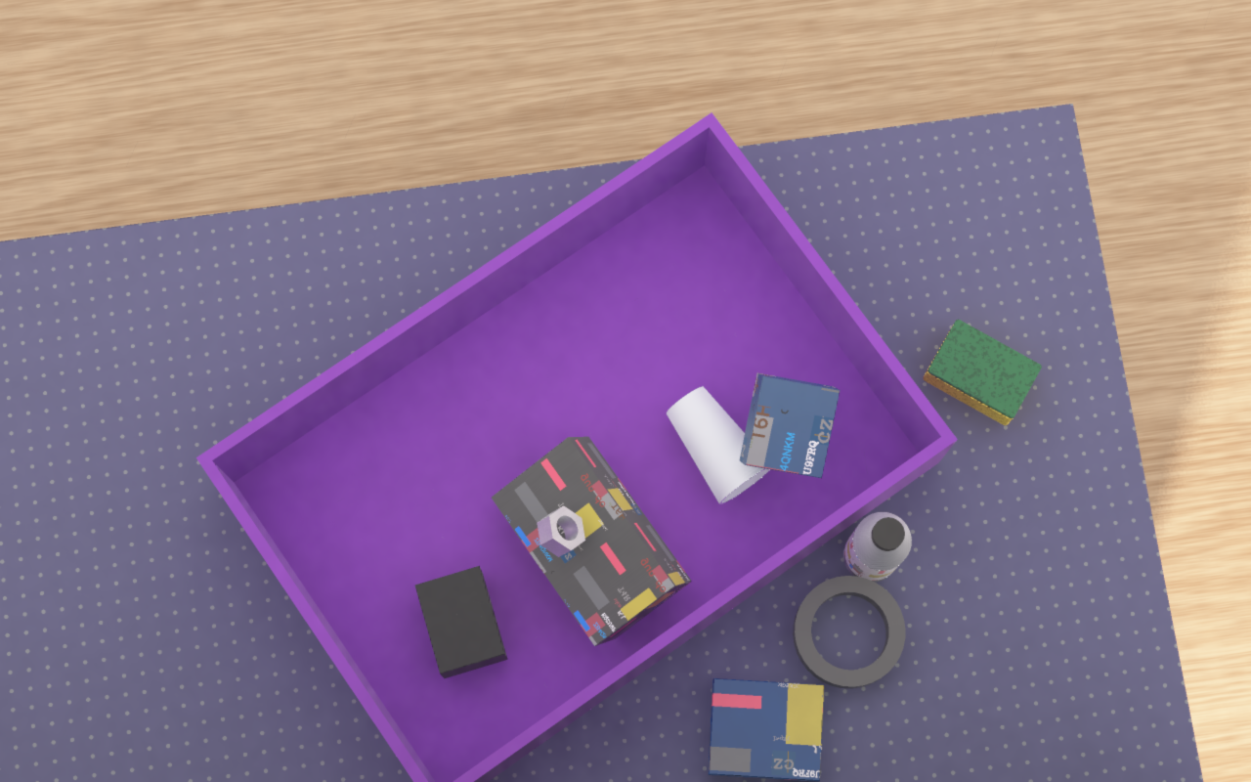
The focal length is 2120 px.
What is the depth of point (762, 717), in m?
2.051
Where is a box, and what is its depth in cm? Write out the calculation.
Location: (765, 729)
Edges: (711, 726), (821, 733)
Size in pixels = √((821 - 711)² + (733 - 726)²) = 110 px
True size ≈ 10.7 cm
Distance = focal length × true size / size in pixels = 2120 × 10.7 / 110 = 206.2 cm
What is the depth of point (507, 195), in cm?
218.7
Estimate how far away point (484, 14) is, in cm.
307.1
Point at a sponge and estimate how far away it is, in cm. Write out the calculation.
Location: (982, 372)
Edges: (939, 349), (1025, 396)
Size in pixels = √((1025 - 939)² + (396 - 349)²) = 98 px
True size ≈ 9.6 cm
Distance = focal length × true size / size in pixels = 2120 × 9.6 / 98 = 207.7 cm
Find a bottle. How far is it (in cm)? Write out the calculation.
Location: (878, 546)
Edges: (854, 530), (900, 564)
Size in pixels = √((900 - 854)² + (564 - 530)²) = 57 px
True size ≈ 5.3 cm
Distance = focal length × true size / size in pixels = 2120 × 5.3 / 57 = 197.1 cm
